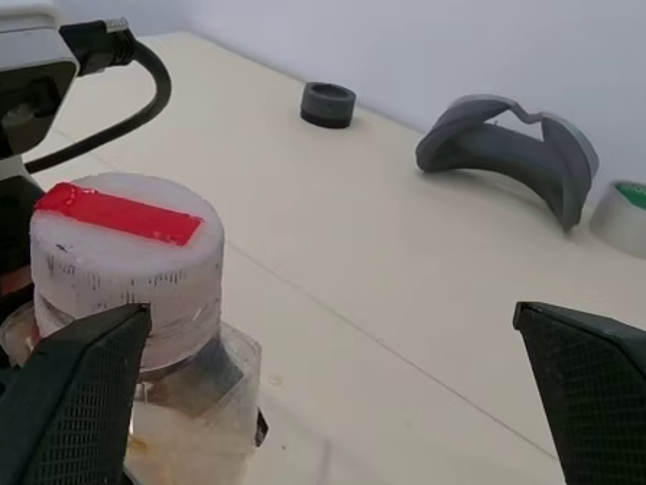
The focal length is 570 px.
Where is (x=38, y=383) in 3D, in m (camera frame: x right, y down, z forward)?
(-0.034, 0.017, 0.066)

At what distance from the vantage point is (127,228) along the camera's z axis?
0.377 feet

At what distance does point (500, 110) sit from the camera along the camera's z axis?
1.873 feet

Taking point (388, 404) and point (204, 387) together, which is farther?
point (388, 404)

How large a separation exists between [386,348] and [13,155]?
0.885 ft

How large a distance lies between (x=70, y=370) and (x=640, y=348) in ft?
0.242

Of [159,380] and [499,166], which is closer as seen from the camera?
[159,380]

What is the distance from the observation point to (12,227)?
0.143 meters

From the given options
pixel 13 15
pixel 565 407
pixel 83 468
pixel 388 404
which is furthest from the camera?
pixel 388 404

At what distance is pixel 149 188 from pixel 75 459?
0.073 m

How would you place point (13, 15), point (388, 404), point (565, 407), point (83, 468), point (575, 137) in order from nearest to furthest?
point (83, 468) < point (565, 407) < point (13, 15) < point (388, 404) < point (575, 137)

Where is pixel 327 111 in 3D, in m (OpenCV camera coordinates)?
(0.004, -0.152, 0.676)

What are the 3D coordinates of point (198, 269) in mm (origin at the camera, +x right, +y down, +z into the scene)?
(-25, 6, 115)

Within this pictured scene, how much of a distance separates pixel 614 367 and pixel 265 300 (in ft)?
1.034

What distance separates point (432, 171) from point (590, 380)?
22.21 inches

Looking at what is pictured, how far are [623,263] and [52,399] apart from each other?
57.2cm

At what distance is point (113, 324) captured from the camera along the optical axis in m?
0.085

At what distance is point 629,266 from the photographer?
54.5 centimetres

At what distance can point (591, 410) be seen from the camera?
8.2 centimetres

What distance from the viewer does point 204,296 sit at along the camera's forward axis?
0.392ft

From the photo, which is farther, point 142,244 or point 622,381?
point 142,244

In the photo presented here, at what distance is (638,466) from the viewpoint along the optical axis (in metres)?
0.071

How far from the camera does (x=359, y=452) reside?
290 millimetres
